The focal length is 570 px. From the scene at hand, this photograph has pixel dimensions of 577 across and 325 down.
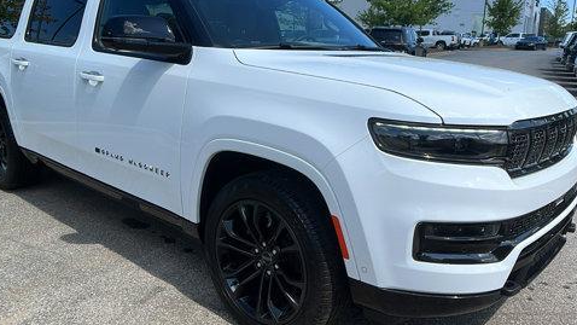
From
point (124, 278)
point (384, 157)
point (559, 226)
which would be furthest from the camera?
point (124, 278)

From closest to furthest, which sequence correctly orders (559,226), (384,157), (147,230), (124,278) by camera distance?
1. (384,157)
2. (559,226)
3. (124,278)
4. (147,230)

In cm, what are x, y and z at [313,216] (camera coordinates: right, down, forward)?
(11, 24, 255)

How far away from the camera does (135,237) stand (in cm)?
428

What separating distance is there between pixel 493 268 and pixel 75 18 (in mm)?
3209

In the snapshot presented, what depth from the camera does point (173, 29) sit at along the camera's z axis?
10.5 feet

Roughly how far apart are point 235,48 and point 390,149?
1.14 meters

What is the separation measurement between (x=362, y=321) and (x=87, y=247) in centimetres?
209

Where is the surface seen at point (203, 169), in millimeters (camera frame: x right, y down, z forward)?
(-443, 37, 2975)

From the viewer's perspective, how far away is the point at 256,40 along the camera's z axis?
3266 millimetres

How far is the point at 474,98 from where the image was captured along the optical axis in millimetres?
2346

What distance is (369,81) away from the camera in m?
2.46

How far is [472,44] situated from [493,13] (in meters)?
7.86

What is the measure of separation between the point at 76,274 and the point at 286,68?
6.50 ft

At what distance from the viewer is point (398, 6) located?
127 ft

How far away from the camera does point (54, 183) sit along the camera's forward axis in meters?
5.59

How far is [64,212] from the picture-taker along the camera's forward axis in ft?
15.7

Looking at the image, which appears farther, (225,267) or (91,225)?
(91,225)

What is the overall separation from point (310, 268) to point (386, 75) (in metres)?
0.93

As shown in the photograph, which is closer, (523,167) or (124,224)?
(523,167)

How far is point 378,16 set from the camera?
130 ft

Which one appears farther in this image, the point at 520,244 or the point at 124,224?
the point at 124,224

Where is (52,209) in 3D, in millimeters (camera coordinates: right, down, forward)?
(-2003, 399, 4838)
